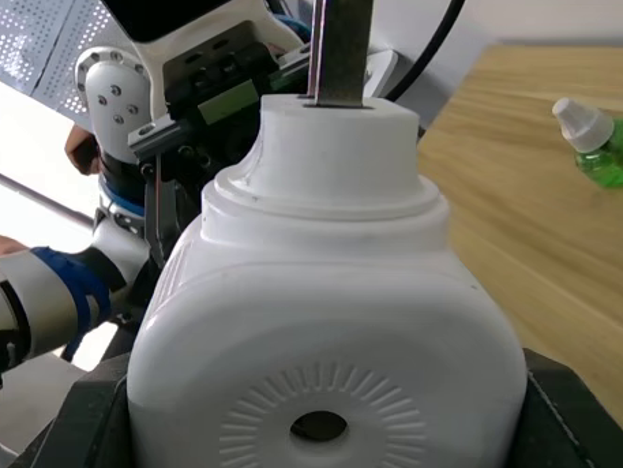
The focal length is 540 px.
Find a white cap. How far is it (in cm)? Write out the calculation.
Location: (585, 126)
Edge pixels: (559, 99), (603, 143)
Size in the image = sqrt((603 - 559)^2 + (143 - 99)^2) = 62 px
Actual size ≈ 4.4 cm
Depth = focal length * actual size / size in the image = 540 * 4.4 / 62 = 38.3 cm
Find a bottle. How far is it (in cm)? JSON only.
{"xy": [615, 153], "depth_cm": 38.3}
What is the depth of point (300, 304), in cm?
6.8
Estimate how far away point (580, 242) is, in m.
0.413
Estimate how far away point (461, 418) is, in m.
0.074
